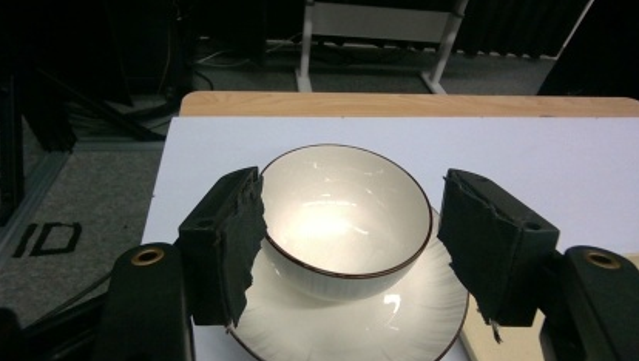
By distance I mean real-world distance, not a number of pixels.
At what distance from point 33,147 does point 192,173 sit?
1.235 m

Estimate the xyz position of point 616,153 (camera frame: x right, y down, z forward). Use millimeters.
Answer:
(383, -35, 426)

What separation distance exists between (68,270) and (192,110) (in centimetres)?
74.7

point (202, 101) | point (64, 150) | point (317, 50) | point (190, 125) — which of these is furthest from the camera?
point (317, 50)

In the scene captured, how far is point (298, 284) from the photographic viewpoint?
7.54 inches

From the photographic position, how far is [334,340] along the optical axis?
21.0 cm

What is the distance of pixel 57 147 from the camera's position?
45.96 inches

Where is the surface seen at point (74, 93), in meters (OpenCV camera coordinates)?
(-0.804, -0.286, 1.096)

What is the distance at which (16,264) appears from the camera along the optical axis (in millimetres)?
872

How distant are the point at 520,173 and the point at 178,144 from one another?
373 millimetres

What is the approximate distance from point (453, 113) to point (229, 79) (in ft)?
4.641

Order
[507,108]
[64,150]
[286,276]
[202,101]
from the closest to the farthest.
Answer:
[286,276]
[202,101]
[507,108]
[64,150]

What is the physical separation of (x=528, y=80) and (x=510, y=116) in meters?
1.942

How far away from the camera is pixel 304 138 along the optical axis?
37.5 cm

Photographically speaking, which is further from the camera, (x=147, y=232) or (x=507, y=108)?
(x=507, y=108)

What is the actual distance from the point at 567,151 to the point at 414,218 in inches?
12.45

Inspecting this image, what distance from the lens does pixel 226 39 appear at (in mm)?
1615

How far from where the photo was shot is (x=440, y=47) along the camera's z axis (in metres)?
1.737

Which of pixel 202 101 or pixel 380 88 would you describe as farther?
pixel 380 88

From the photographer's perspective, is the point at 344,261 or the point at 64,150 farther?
the point at 64,150

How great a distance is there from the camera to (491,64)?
2.202 metres

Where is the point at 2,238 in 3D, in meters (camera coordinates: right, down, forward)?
(-0.868, 0.159, 0.914)

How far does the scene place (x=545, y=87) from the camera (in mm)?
1469
